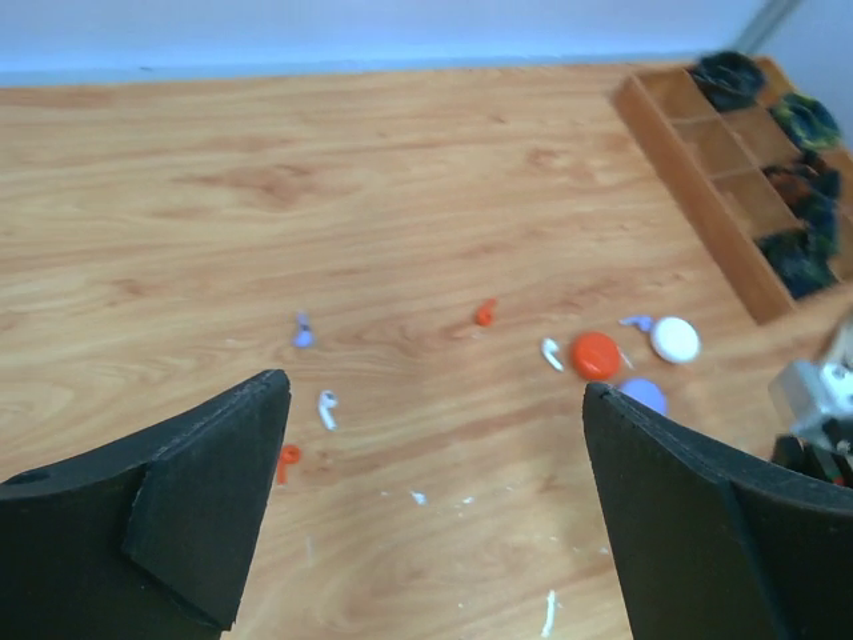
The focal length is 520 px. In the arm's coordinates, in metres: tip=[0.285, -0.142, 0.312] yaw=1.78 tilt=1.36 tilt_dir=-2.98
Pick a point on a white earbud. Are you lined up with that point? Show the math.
White earbud: at (327, 403)
Going straight down, the gripper lands at: (353, 520)
Error right in the picture ≈ -0.031 m
Error up in the picture ≈ 0.090 m
Picture right, in the arm's axes = (cos(yaw), sin(yaw)) = (cos(1.78), sin(1.78)) = (-0.208, 0.978)
Picture up, in the arm's axes = (-sin(yaw), cos(yaw)) = (-0.978, -0.208)
Move = error right × picture right + error up × picture up = -0.031 × (-0.208, 0.978) + 0.090 × (-0.978, -0.208) = (-0.082, -0.049) m
Goal = tip + move = (0.285, -0.142) + (-0.082, -0.049) = (0.203, -0.191) m
Distance to move = √((-0.082)² + (-0.049)²) = 0.096 m
Lined up (within 0.02 m)? 0.096 ≥ 0.02, so no
